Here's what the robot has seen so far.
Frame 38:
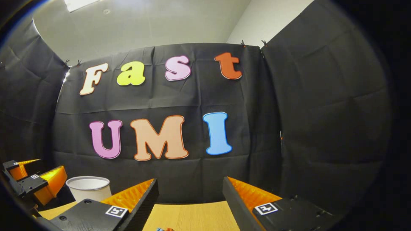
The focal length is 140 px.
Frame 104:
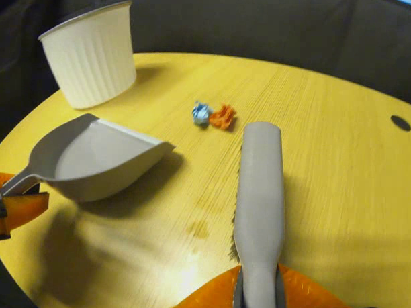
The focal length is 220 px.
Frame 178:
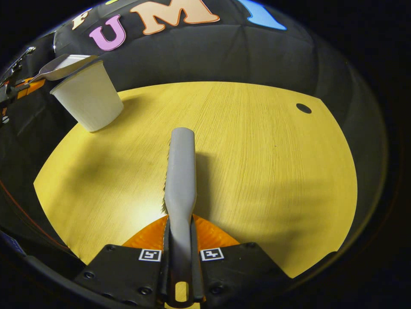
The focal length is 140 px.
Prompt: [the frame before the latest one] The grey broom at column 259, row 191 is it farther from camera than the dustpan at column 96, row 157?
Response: nope

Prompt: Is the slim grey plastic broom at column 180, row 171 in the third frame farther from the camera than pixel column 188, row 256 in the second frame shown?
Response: nope

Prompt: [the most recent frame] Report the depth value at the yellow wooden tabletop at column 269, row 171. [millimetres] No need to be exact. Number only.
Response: 168

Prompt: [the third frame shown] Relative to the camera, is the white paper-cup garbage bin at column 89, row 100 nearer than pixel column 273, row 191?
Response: nope

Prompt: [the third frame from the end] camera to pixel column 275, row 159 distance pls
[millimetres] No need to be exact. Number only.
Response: 938

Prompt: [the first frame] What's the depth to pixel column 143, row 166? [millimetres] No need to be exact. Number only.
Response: 798

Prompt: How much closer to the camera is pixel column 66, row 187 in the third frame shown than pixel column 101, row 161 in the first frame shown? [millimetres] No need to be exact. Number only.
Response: 587

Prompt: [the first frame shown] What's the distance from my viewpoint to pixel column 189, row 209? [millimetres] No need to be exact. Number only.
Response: 647

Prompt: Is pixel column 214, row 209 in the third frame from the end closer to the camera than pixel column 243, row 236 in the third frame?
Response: nope

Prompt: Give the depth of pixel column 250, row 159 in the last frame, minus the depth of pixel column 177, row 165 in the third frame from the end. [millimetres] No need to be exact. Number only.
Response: -650

